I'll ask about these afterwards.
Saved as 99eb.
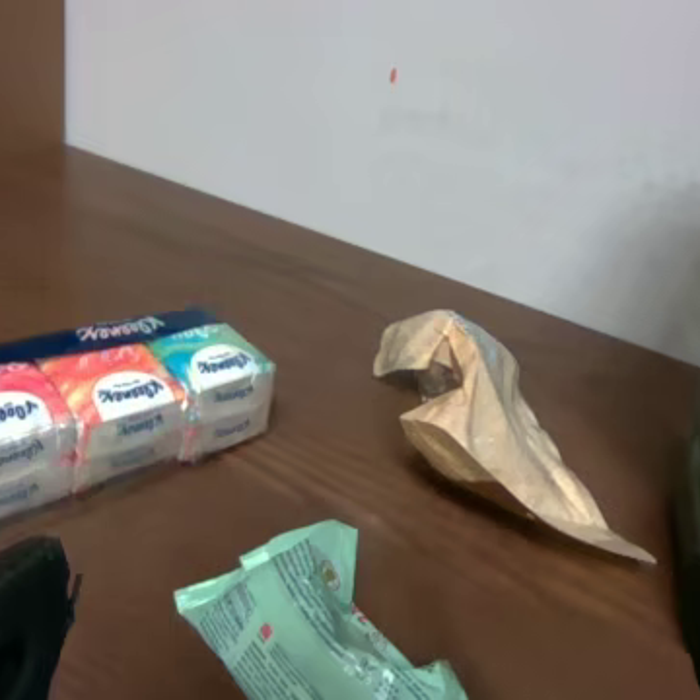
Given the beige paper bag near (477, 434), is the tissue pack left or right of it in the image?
left
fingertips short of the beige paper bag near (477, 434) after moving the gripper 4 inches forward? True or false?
true
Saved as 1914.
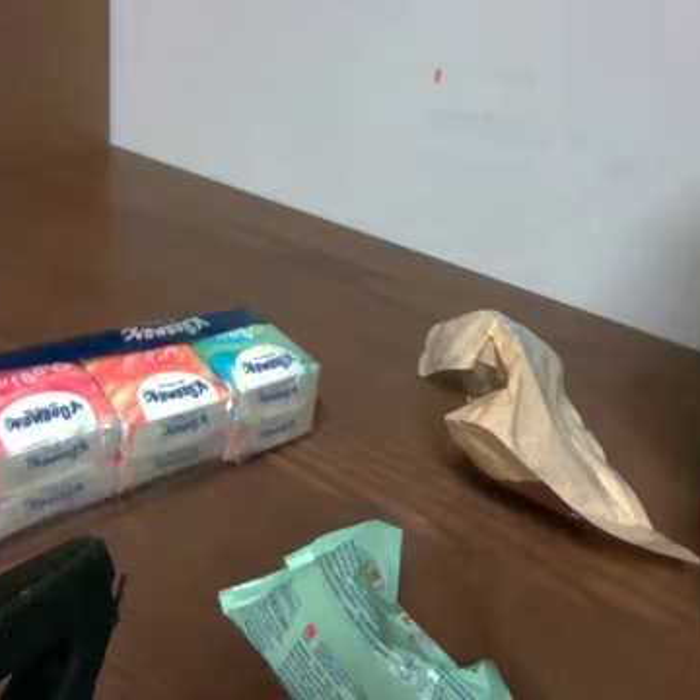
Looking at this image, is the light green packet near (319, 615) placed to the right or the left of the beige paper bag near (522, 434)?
left
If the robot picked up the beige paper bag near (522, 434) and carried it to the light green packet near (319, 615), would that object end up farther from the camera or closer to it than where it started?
closer
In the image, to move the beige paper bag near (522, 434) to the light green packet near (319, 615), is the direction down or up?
down
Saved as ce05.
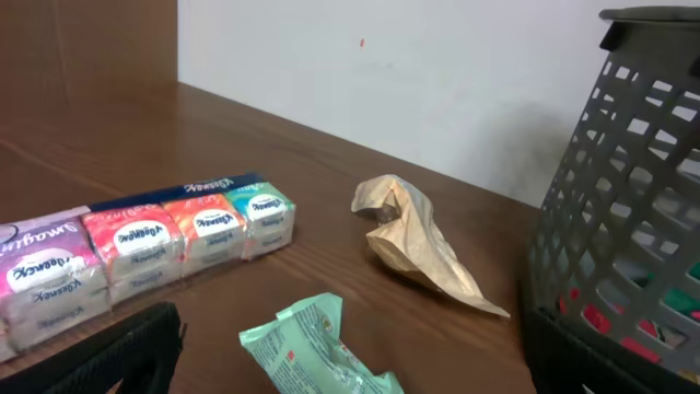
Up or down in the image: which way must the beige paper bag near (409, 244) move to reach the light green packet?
down
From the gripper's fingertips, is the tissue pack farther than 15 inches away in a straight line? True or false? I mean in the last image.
false
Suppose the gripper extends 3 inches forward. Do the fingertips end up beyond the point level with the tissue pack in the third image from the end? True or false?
false
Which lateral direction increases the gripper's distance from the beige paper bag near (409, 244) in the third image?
left
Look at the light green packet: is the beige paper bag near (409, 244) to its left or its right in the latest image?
right
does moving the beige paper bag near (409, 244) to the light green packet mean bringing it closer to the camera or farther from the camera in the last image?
closer
